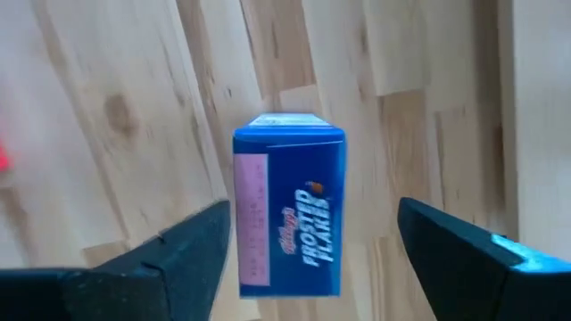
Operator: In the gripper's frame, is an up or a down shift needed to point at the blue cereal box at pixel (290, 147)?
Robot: You'd move up.
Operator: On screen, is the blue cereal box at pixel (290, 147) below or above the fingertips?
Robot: The blue cereal box at pixel (290, 147) appears above the fingertips in the picture.
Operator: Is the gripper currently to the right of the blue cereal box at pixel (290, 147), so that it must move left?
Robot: yes
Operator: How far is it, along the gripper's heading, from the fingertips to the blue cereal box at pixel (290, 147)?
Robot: 0.8 cm more.
